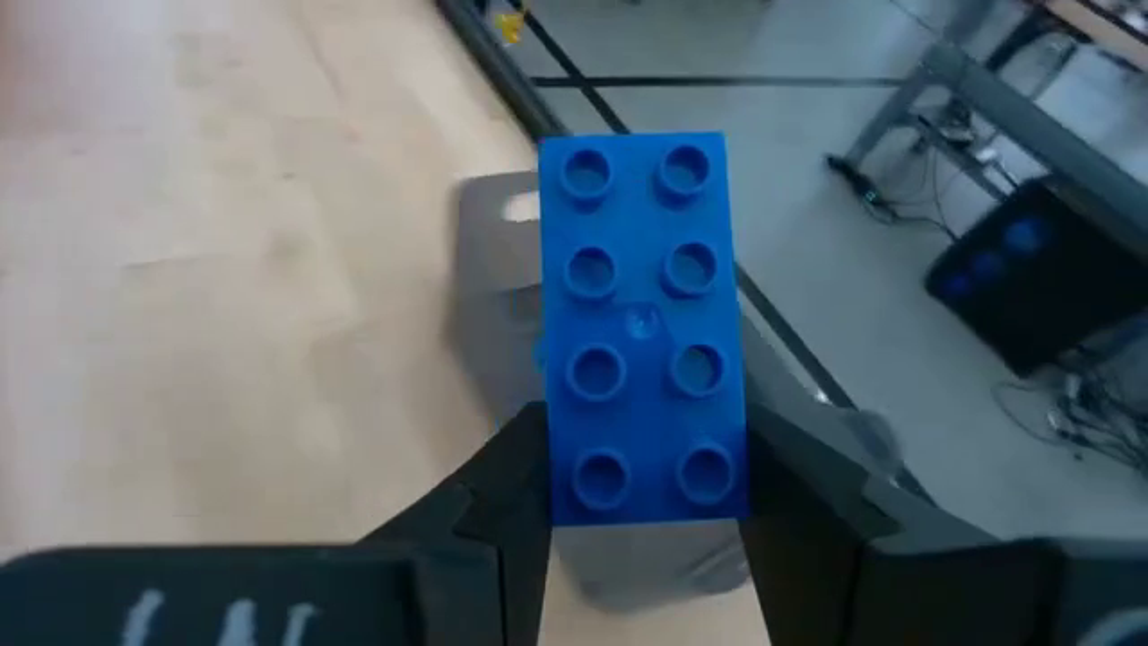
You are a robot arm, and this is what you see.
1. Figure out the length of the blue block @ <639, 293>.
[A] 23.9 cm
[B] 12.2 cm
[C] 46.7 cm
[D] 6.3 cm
D
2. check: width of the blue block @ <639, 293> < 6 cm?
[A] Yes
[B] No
A
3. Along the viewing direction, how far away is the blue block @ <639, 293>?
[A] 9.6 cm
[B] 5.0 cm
A
